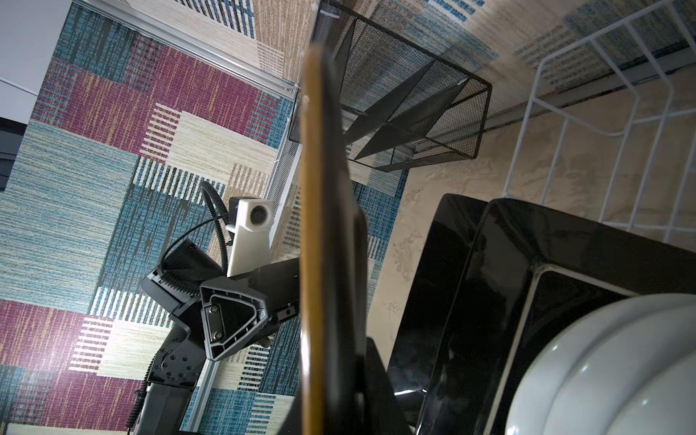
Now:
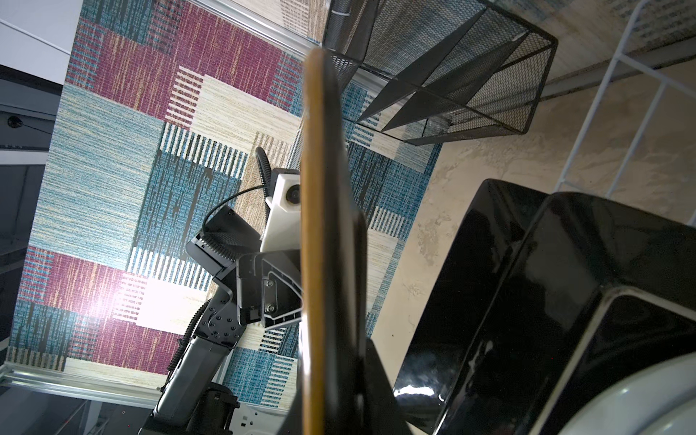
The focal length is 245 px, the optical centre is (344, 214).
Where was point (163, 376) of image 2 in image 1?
[125, 433]
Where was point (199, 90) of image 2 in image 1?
[176, 125]
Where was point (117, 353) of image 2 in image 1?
[71, 412]
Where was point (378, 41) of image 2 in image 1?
[348, 83]
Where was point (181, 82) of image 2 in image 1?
[157, 118]
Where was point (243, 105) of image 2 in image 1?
[221, 138]
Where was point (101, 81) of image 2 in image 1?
[71, 117]
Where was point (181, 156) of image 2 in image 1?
[155, 189]
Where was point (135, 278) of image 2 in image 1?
[98, 321]
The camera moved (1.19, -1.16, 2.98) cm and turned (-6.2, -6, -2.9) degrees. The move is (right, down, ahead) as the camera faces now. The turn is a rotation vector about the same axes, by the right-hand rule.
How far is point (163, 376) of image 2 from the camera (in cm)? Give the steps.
In image 1: (125, 433)
Lens distortion: small, but non-square pixels can throw off triangulation
Estimated depth ≈ 73.4 cm
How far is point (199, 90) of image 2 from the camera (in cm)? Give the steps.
In image 1: (176, 125)
Lens distortion: small
Corrected for the turn = (176, 125) rotated by (6.2, 6, 2.9) degrees = (210, 93)
Disparity in x = 210 − 199 = 11 px
Pixels from centre = 210 − 344 = -134 px
Depth = (focal length × move right − pixels from centre × move ahead) ÷ disparity = (245 × 1.19 − (-134) × 2.98) ÷ 11 = (291.55 − (-399.32)) ÷ 11 = 690.87 ÷ 11 = 62.8 cm
